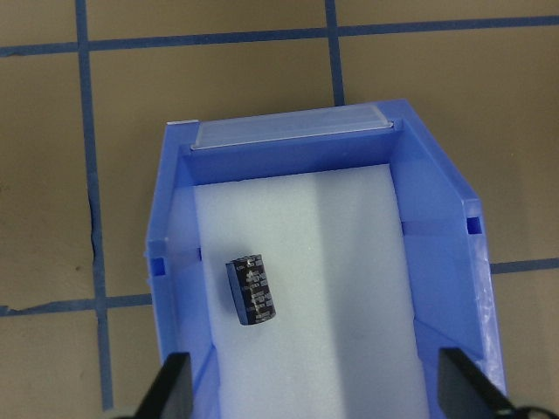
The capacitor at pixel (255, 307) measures 1.2 inches across.
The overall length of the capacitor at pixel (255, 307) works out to 2.2 inches.
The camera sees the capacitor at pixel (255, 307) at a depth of 13.3 inches.
